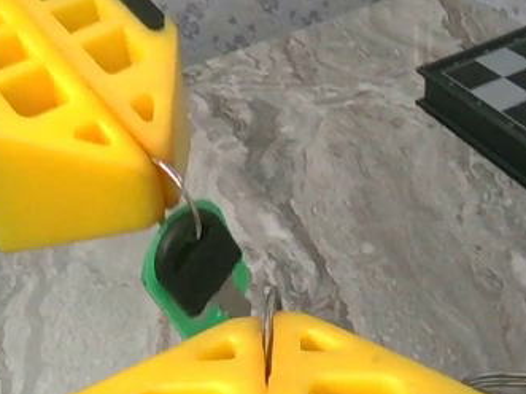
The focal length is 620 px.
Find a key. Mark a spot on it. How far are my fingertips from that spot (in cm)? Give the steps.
Where the fingertips would meet: pixel (266, 348), depth ≈ 9.3 cm
Key: pixel (196, 275), depth ≈ 12.0 cm
Forward = object depth - fingertip depth = 12.0 - 9.3 = 2.7 cm
Right of the fingertips ≈ -1.3 cm
Down from the fingertips ≈ -0.4 cm
Total distance = sqrt(forward^2 + right^2 + down^2) = sqrt(2.7^2 + (-1.3)^2 + (-0.4)^2) = 3.0 cm
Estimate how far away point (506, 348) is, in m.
0.410
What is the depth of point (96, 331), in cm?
46.2
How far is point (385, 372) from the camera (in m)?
0.072
